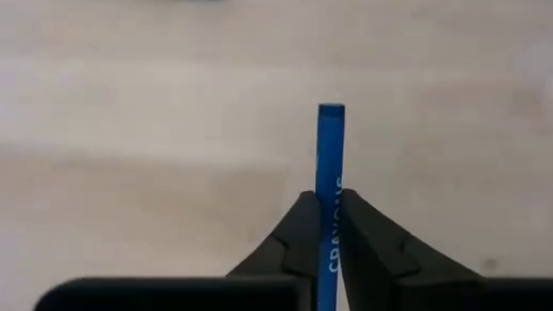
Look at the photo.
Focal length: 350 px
Now find how far point (x=111, y=8) is from the blue pen at (x=330, y=180). (Unit: cm)
13.2
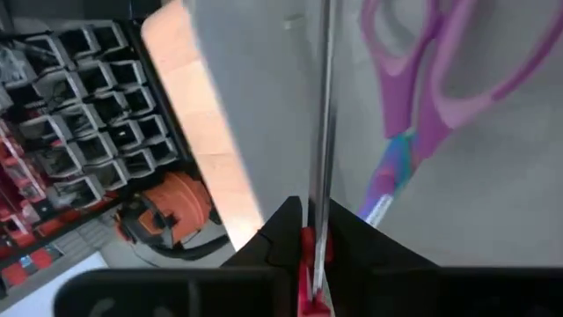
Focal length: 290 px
Now find how far point (x=504, y=212) is from point (x=94, y=109). (Unit: cm)
176.7
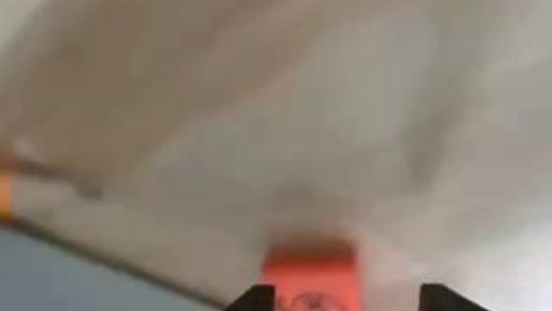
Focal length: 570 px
Now find how far the small red eraser at (x=311, y=287) is from point (x=41, y=101). (Unit: cm)
6.2
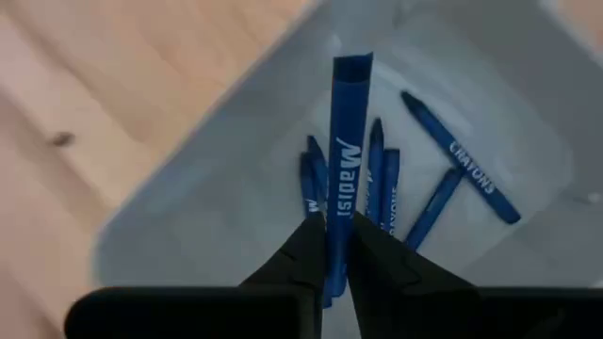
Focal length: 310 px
Now find how far the blue pen at (x=346, y=152) is from point (x=299, y=173). (Unit: cm)
11.2
